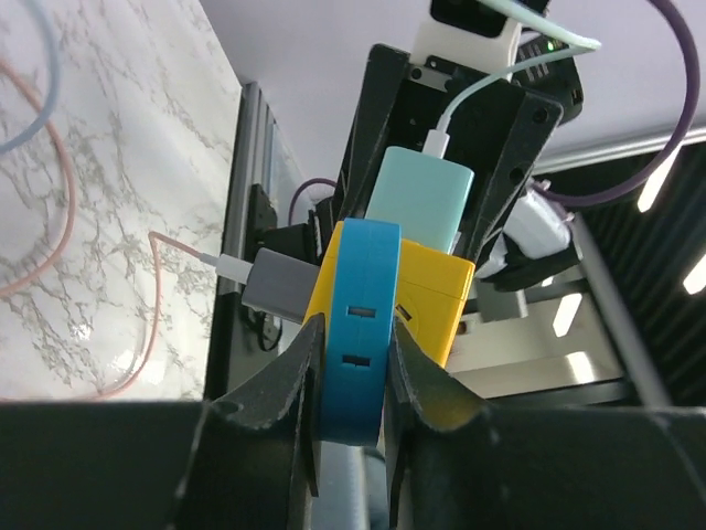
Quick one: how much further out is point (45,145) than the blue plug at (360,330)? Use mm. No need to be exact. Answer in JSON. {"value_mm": 128}
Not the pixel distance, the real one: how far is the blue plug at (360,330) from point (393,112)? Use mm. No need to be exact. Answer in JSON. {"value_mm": 183}
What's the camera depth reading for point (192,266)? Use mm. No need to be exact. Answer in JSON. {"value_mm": 375}
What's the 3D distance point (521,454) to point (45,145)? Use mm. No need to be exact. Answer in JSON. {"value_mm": 292}
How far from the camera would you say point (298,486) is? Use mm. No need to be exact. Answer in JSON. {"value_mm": 85}
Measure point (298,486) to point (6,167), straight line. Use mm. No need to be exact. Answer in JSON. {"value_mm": 229}
